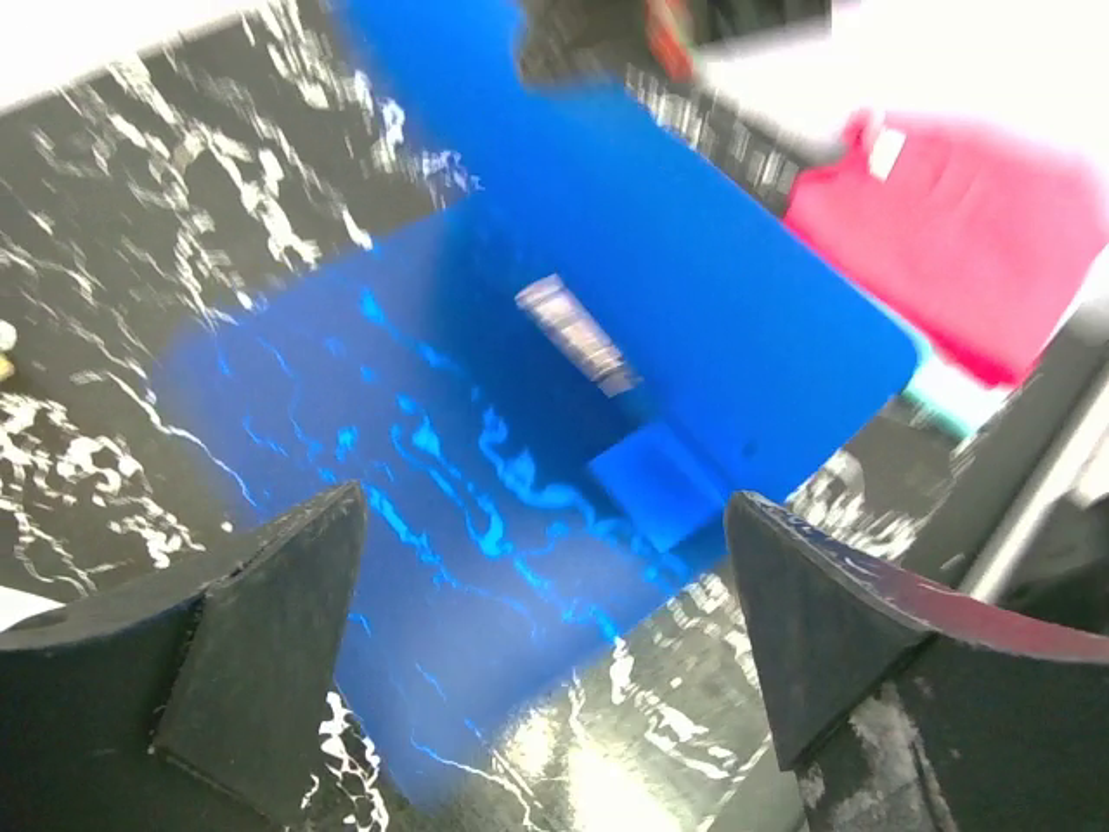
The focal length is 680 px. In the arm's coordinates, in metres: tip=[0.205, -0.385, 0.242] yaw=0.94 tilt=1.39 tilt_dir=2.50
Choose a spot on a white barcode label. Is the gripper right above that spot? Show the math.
White barcode label: at (548, 302)
Where the gripper would land: (514, 682)
Gap right in the image ≈ 0.012 m
Gap up in the image ≈ 0.249 m
Image right, in the arm's axes = (cos(yaw), sin(yaw)) = (cos(0.94), sin(0.94)) = (0.590, 0.808)
Image up, in the arm's axes = (-sin(yaw), cos(yaw)) = (-0.808, 0.590)
Move = gap right · image right + gap up · image up = 0.012 · (0.590, 0.808) + 0.249 · (-0.808, 0.590) = (-0.194, 0.157) m
New position = tip + move = (0.205, -0.385) + (-0.194, 0.157) = (0.011, -0.228) m
Length of the move = √((-0.194)² + 0.157²) = 0.250 m
Lined up (within 0.02 m)? 0.250 ≥ 0.02, so no
